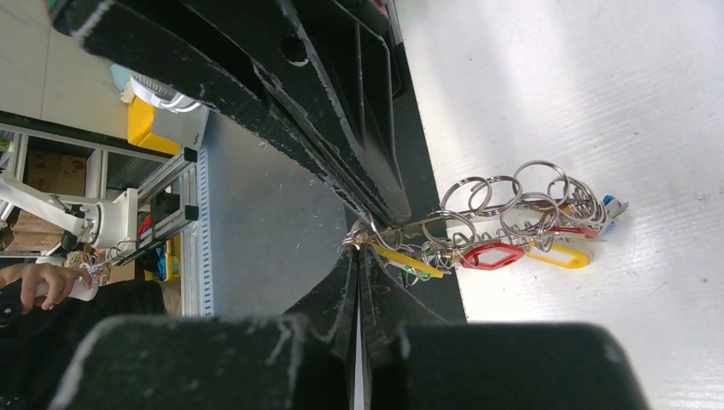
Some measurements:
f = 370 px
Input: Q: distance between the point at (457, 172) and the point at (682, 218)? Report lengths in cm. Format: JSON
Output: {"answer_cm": 17.5}
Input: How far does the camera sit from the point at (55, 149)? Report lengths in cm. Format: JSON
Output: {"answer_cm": 229.6}
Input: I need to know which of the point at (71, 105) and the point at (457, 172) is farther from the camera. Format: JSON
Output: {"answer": "point at (71, 105)"}
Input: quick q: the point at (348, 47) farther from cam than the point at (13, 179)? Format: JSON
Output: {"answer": false}
